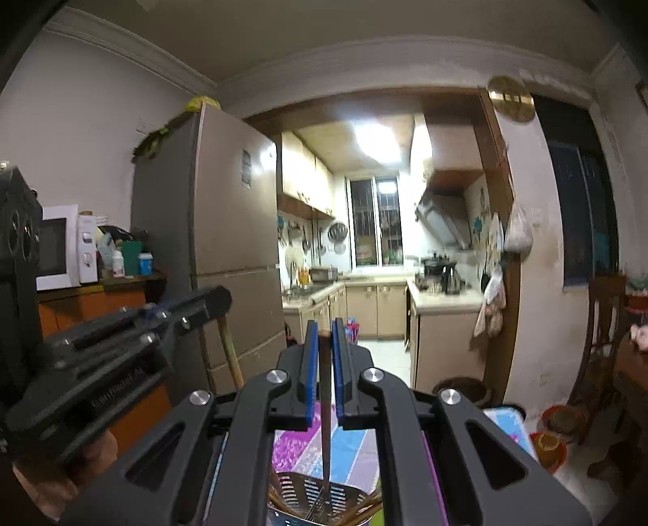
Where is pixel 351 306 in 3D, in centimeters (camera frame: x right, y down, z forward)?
(32.6, 49.5, 309.5)

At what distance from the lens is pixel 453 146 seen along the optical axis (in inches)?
53.11

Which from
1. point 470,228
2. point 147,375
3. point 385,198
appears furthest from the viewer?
point 385,198

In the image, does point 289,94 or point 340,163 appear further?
point 340,163

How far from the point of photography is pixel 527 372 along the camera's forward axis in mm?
1024

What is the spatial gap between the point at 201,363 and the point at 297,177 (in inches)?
72.25

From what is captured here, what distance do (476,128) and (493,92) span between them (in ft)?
1.00

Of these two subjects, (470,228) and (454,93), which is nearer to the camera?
(454,93)

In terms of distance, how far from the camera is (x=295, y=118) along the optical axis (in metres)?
1.45

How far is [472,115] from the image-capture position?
1.23 meters

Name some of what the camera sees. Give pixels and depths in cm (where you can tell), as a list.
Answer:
- slotted holder (320, 500)
- striped mat (296, 447): 45.4 cm

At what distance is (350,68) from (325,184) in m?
1.91

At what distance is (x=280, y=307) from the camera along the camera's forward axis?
50.83 inches

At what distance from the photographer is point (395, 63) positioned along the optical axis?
1135 millimetres

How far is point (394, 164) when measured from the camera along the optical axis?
313.1 centimetres

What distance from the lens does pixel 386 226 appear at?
3491 millimetres

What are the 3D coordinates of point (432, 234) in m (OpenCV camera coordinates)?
(1.436, -0.440, 3.104)

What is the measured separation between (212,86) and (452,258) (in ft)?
9.21
